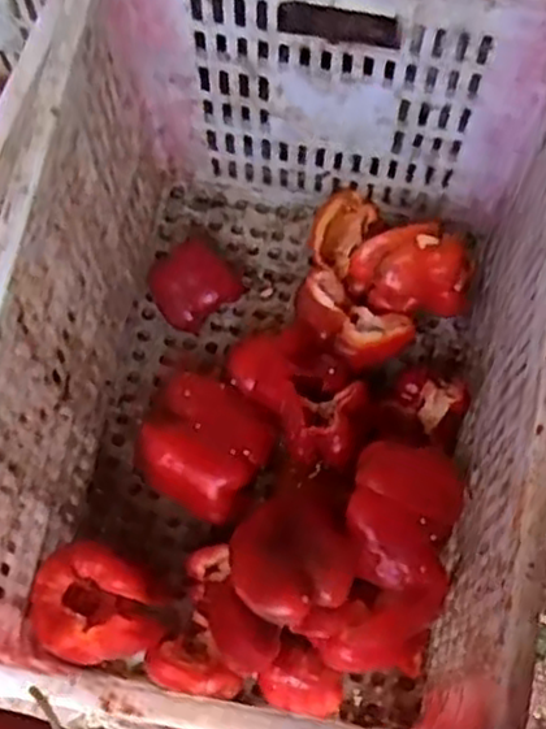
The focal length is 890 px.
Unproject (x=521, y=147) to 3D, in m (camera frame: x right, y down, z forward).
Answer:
(0.204, -0.173, 0.762)

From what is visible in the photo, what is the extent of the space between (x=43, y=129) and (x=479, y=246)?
0.443 metres

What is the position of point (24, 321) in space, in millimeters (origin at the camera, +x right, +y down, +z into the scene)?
(-161, -25, 594)

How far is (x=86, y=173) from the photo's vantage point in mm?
677

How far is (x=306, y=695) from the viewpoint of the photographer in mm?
688

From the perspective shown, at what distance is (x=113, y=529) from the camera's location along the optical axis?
778 mm

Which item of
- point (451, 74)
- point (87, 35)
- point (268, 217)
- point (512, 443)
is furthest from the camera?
point (268, 217)

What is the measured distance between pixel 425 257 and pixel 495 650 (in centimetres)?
38.8

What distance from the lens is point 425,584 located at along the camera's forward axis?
0.658 meters

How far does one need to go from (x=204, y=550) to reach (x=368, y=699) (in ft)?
0.612

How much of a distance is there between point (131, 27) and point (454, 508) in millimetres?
445

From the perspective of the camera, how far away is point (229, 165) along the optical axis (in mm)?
872

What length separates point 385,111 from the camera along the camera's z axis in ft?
2.472

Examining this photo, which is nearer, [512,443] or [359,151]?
[512,443]

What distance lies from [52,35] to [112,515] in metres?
0.379

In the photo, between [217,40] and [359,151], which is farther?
[359,151]

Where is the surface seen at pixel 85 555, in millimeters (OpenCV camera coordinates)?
(-146, 150, 684)

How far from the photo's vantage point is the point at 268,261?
0.873 meters

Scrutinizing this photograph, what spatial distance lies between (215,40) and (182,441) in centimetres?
30.8

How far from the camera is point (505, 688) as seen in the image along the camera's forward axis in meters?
0.455

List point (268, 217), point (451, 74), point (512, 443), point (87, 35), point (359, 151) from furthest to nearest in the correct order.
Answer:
point (268, 217), point (359, 151), point (451, 74), point (87, 35), point (512, 443)

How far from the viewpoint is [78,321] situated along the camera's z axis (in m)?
0.701

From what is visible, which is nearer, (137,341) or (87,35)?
(87,35)
